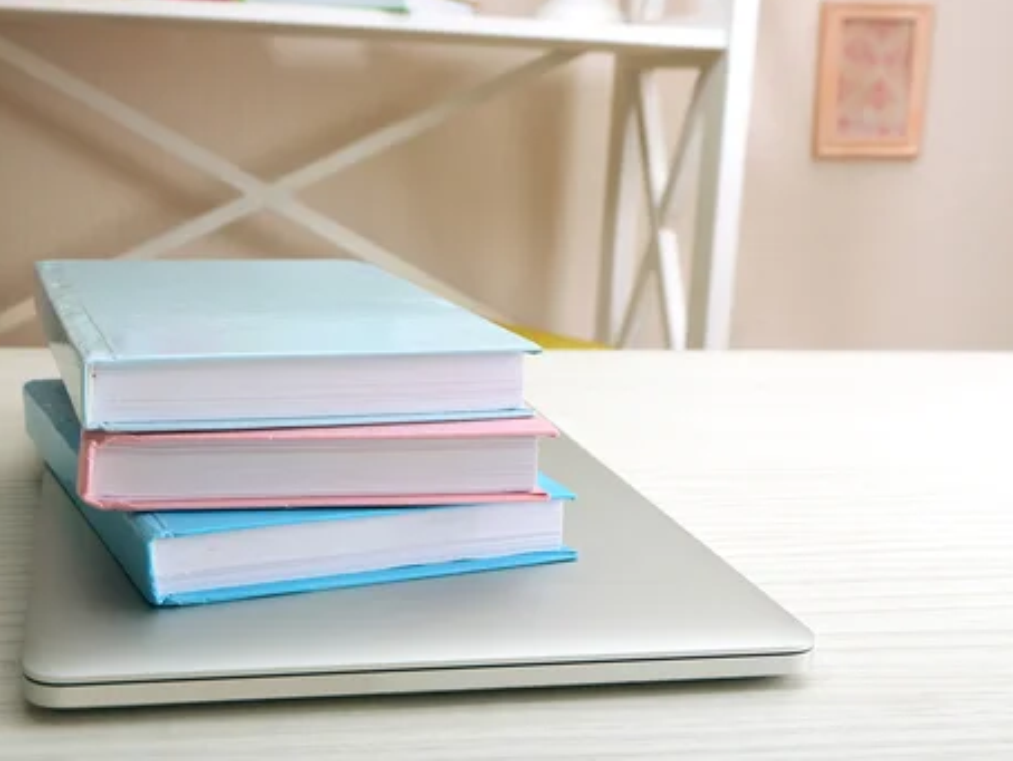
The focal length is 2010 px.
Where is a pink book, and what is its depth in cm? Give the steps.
Pixel: (317, 465)
Edge pixels: (81, 474), (536, 460)
Size in the image = √((536 − 81)² + (474 − 460)²) = 455 px
Real size ≈ 15.3 cm
Depth = focal length × real size ÷ size in the image = 2010 × 15.3 ÷ 455 = 67.6 cm
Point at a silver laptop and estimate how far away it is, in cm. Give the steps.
Pixel: (411, 625)
Edge pixels: (30, 639), (786, 612)
Size in the image = √((786 − 30)² + (639 − 612)²) = 756 px
Real size ≈ 24.2 cm
Depth = focal length × real size ÷ size in the image = 2010 × 24.2 ÷ 756 = 64.3 cm
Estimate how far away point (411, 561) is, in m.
0.69
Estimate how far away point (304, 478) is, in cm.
67.5
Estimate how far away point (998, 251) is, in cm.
237.1
